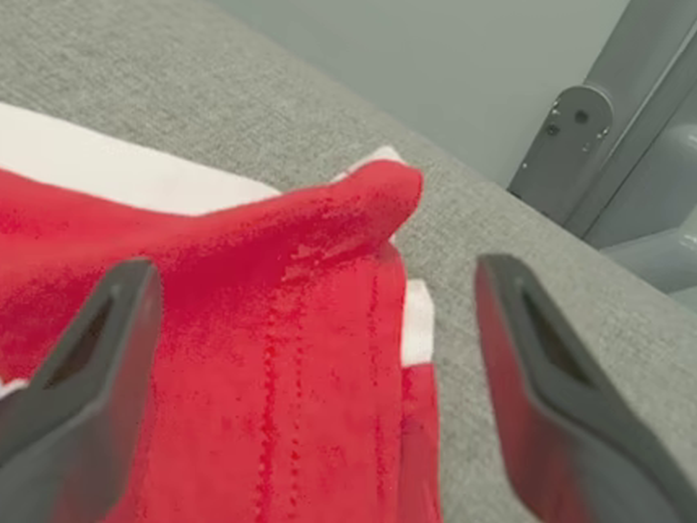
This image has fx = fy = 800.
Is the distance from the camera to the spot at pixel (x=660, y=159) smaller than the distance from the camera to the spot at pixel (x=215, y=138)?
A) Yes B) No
B)
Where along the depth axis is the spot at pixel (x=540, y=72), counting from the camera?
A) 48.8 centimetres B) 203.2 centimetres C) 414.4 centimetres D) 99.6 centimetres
A)
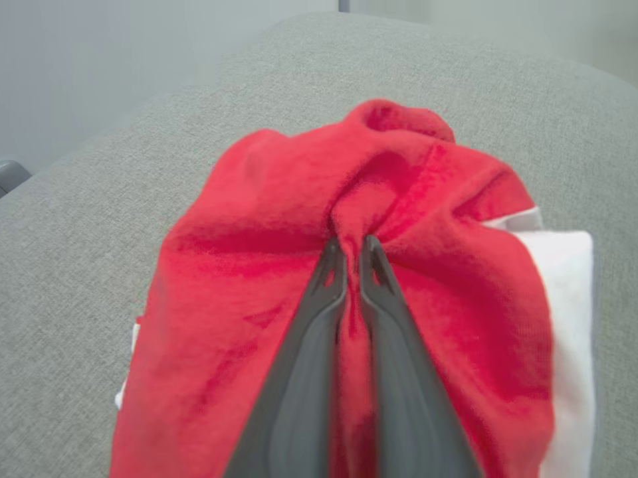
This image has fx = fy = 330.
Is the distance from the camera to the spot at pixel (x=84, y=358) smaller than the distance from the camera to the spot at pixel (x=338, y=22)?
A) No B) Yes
B)
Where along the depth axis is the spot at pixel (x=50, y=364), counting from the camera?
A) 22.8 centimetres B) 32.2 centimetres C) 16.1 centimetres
C)
